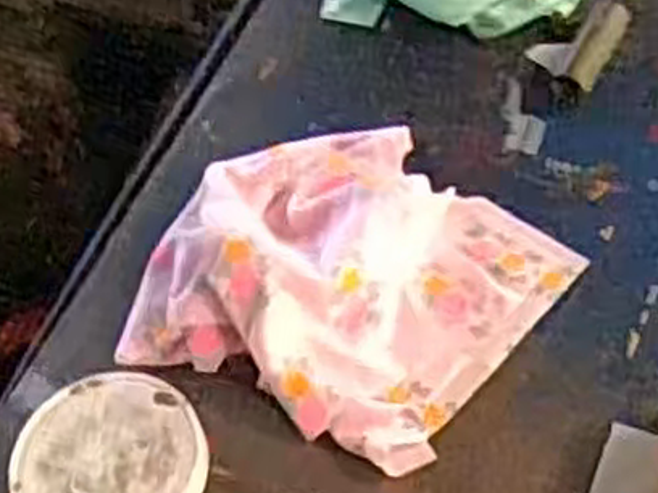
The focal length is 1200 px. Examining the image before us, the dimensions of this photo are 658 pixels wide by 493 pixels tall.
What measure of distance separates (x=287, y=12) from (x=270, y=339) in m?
0.280

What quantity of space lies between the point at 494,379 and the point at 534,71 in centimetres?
21.0

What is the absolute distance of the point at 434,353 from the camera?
1.994 ft

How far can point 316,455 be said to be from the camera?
58.1cm

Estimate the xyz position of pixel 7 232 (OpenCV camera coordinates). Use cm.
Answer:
(-60.8, -2.6, 228.1)

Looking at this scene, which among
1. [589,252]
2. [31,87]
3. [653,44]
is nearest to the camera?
[589,252]

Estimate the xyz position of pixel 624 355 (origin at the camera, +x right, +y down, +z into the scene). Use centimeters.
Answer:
(14.8, 5.5, 59.9)

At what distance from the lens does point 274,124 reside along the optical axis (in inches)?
28.72

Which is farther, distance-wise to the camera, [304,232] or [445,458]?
[304,232]

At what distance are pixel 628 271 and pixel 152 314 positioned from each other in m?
0.251

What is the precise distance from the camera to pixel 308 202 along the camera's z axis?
2.149 feet

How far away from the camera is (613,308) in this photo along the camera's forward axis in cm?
61.5

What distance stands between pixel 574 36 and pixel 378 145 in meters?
0.143

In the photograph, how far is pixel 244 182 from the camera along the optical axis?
685 mm

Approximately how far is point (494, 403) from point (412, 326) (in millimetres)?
59

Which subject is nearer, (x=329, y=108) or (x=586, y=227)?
(x=586, y=227)

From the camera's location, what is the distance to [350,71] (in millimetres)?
747

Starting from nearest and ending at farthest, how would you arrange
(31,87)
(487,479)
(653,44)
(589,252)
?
(487,479) < (589,252) < (653,44) < (31,87)

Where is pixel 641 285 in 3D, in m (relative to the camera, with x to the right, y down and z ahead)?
(0.162, 0.021, 0.621)

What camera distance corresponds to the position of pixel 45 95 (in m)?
2.352

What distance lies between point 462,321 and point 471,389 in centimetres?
3.9

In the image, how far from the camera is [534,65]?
0.717 metres
